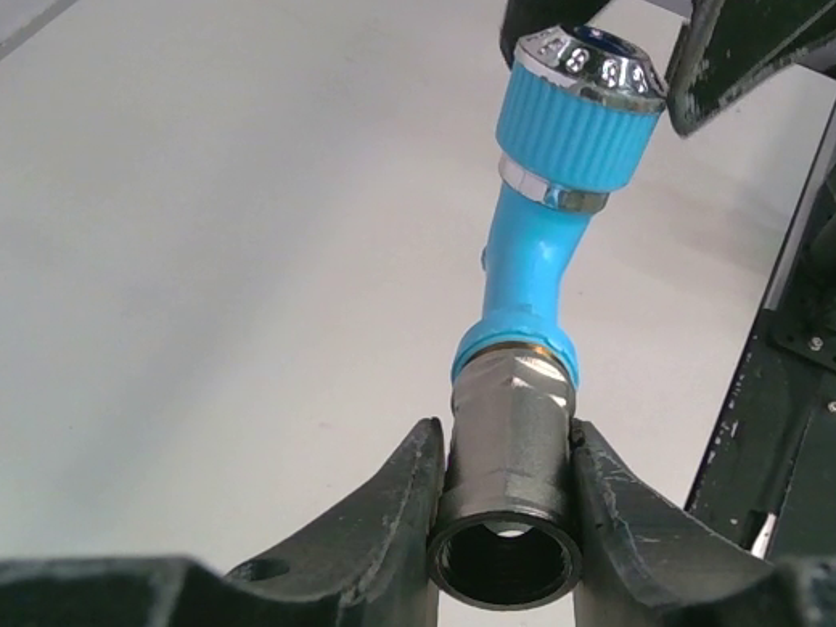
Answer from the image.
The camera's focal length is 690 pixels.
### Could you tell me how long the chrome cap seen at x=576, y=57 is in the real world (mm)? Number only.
35

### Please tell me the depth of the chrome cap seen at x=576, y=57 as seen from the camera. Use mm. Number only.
153

